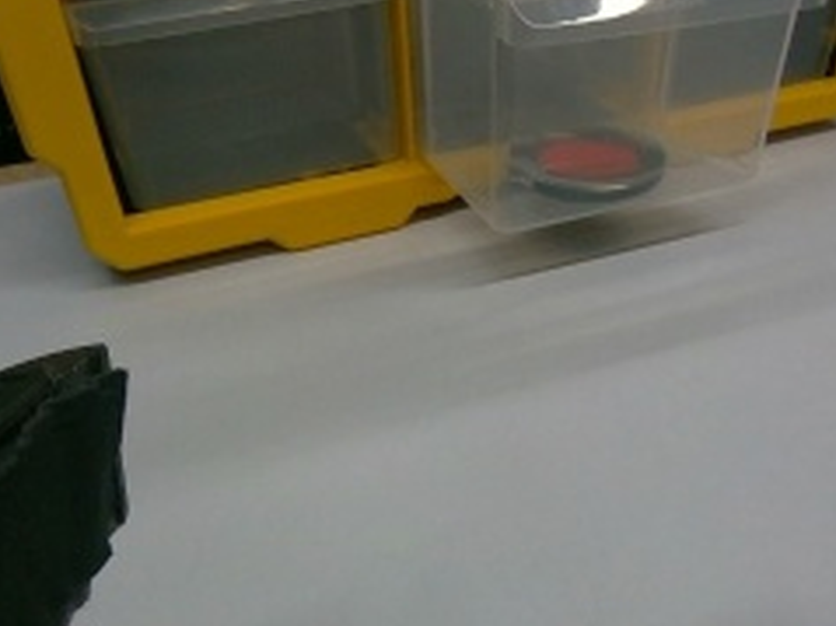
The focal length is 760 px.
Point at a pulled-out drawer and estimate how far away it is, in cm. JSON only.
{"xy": [599, 78], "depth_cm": 24.8}
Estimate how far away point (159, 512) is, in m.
0.20
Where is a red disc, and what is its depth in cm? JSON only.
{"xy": [589, 159], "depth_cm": 26.6}
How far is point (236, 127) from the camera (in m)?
0.30
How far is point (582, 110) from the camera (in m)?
0.25
